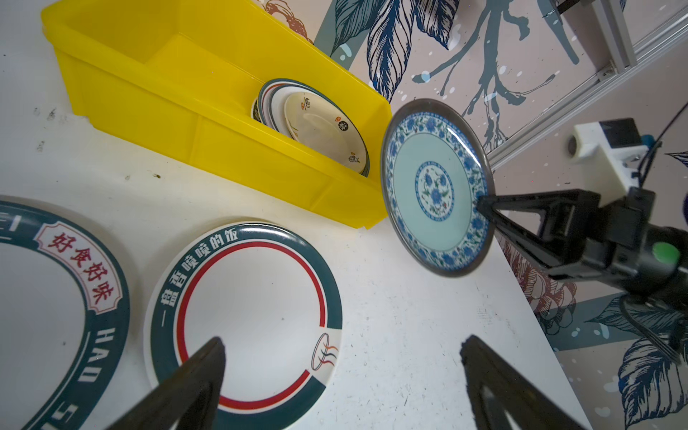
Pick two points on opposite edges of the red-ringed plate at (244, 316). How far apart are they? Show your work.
Physical size ~ 17.6 cm
Edges: (168, 266), (327, 385)
Apparent size = sqrt((327 - 168)**2 + (385 - 266)**2) = 199 px
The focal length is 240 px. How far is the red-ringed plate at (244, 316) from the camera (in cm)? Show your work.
Depth = focal length * physical size / apparent size = 240 * 17.6 / 199 = 21.2 cm
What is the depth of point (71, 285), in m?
0.18
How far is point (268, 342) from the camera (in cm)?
23.4
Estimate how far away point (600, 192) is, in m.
0.22
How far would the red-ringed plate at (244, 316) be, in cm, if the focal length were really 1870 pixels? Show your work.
Depth = focal length * physical size / apparent size = 1870 * 17.6 / 199 = 165.4 cm
